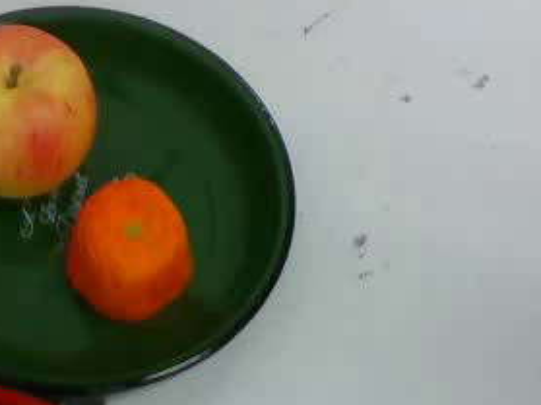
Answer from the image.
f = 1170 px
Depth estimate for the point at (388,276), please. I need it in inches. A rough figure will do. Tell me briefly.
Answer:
The point at (388,276) has a depth from the camera of 25 in.
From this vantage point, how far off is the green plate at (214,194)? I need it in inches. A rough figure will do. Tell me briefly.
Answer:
Looking through the camera, the green plate at (214,194) is about 25 in away.
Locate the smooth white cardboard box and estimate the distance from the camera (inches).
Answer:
I'd need a view that shows the smooth white cardboard box, and this one doesn't.
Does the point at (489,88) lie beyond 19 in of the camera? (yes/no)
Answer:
yes
